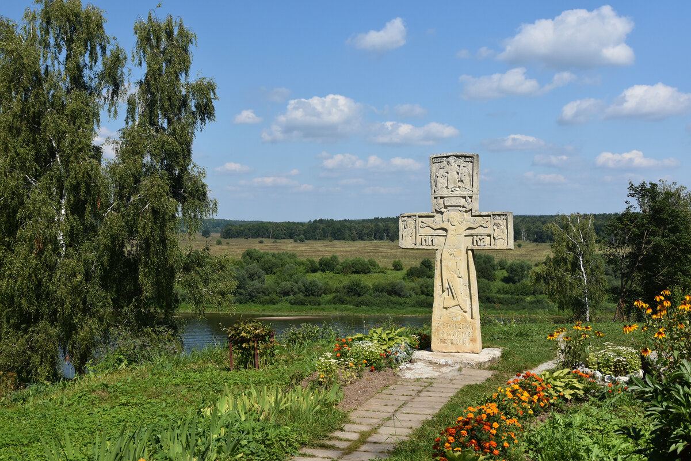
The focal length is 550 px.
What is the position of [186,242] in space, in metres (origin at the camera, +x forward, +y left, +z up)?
(17.94, 5.20, -0.40)

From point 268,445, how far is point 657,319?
15.0ft

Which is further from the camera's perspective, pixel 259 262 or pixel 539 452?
pixel 259 262

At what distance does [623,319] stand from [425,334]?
16.4 meters

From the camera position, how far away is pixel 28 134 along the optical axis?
46.6 feet

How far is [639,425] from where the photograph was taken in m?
5.17

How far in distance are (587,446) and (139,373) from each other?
7.59 meters

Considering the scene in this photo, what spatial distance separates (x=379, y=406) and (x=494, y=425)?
7.48ft

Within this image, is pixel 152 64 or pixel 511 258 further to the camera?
pixel 511 258

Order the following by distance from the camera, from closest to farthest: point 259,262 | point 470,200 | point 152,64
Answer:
1. point 470,200
2. point 152,64
3. point 259,262

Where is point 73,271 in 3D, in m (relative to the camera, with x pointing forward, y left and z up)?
(13.55, 6.72, -1.01)

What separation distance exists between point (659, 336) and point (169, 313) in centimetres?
1363

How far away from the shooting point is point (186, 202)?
1681 centimetres

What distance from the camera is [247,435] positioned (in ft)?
16.3

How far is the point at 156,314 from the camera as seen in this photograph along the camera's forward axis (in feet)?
54.0

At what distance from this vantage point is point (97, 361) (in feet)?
43.3

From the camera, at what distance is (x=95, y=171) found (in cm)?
1420

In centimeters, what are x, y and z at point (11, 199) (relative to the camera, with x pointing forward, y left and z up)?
(1386, 844, 77)

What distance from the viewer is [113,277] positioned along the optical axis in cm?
1518

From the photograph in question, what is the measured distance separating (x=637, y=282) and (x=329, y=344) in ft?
59.8

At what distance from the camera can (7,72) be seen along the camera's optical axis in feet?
46.7

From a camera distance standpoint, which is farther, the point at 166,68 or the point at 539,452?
the point at 166,68

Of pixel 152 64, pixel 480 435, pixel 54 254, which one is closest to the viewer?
pixel 480 435
